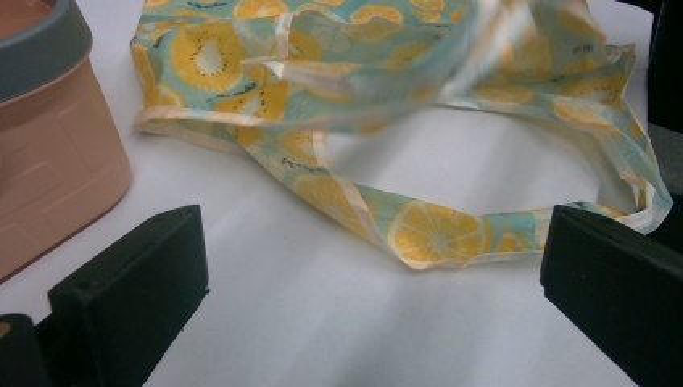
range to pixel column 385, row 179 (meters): 0.205
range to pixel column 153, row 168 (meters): 0.195
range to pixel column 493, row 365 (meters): 0.146
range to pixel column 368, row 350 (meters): 0.145
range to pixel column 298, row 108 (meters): 0.225
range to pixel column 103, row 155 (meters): 0.157
